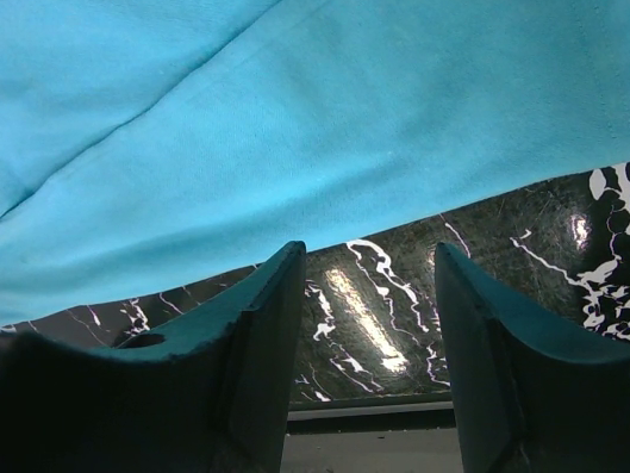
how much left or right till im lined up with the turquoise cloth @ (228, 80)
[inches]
left 2.3
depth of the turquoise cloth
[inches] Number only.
7.7
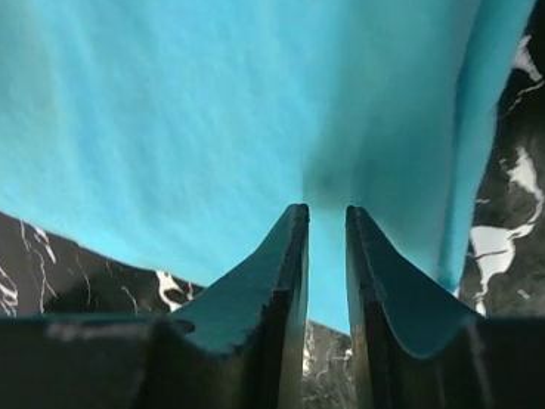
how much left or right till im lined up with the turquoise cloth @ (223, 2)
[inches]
left 1.1
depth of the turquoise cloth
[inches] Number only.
6.1
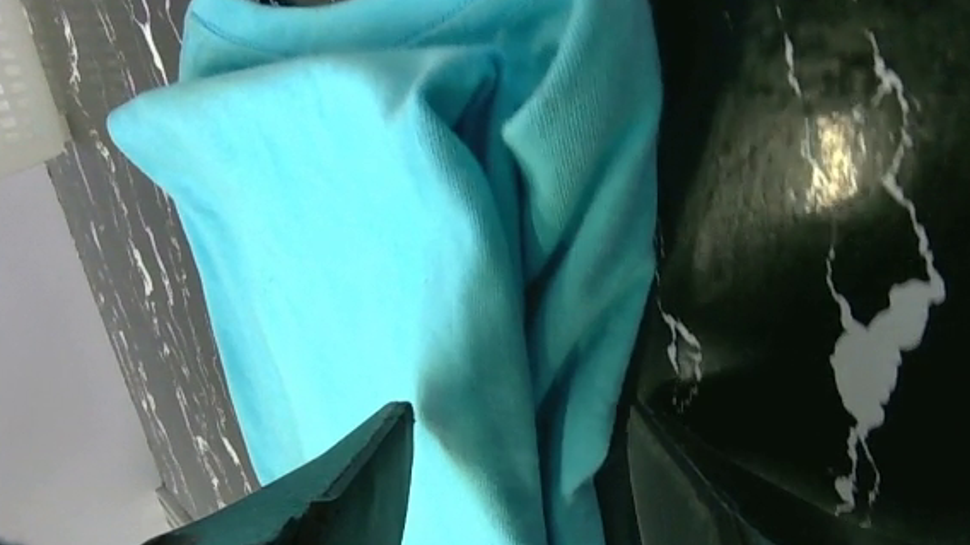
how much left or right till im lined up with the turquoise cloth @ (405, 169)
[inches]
left 0.9
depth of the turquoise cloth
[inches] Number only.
5.2
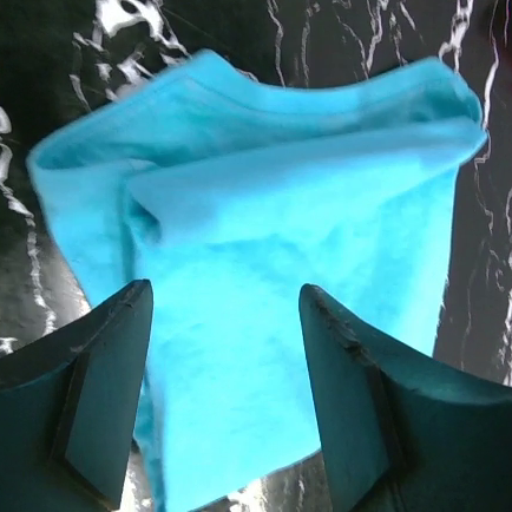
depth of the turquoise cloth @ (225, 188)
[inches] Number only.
7.9
